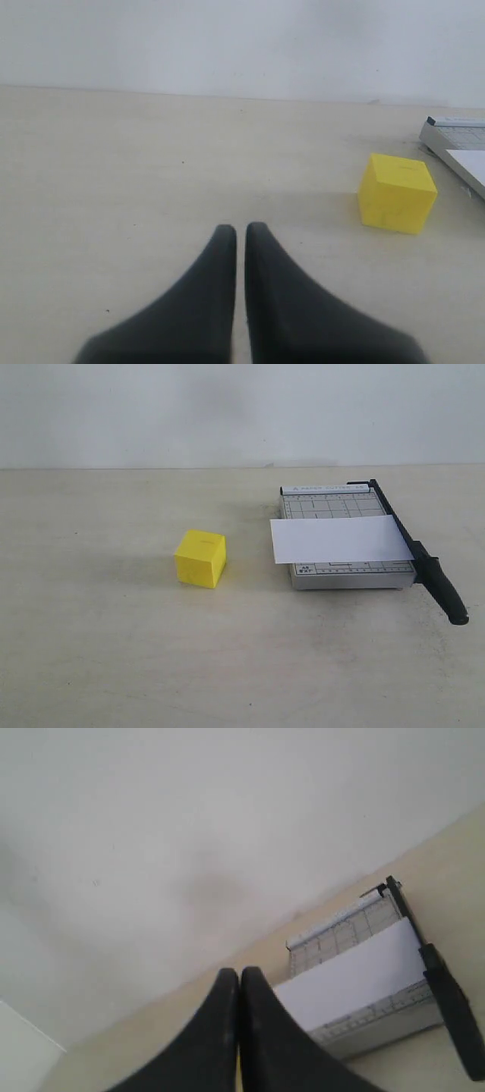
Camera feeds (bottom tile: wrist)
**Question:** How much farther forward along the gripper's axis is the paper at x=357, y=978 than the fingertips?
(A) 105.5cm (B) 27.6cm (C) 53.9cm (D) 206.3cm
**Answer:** (B) 27.6cm

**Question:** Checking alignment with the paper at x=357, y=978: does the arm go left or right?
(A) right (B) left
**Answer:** (A) right

